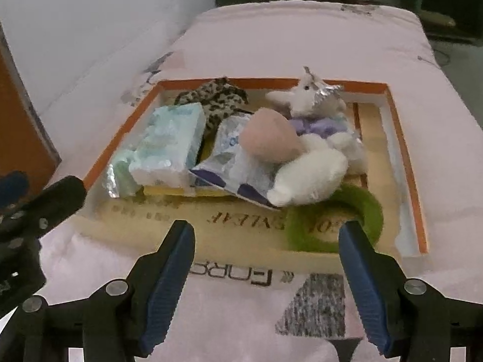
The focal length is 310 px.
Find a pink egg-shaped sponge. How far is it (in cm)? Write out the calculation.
Location: (270, 139)
Edge pixels: (247, 123), (299, 155)
Size in pixels = √((299 − 247)² + (155 − 123)²) = 61 px
Real size ≈ 4.8 cm
Depth = focal length × real size / size in pixels = 310 × 4.8 / 61 = 24.4 cm
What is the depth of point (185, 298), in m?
0.203
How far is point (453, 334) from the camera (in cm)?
6.1
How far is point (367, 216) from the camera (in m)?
0.228
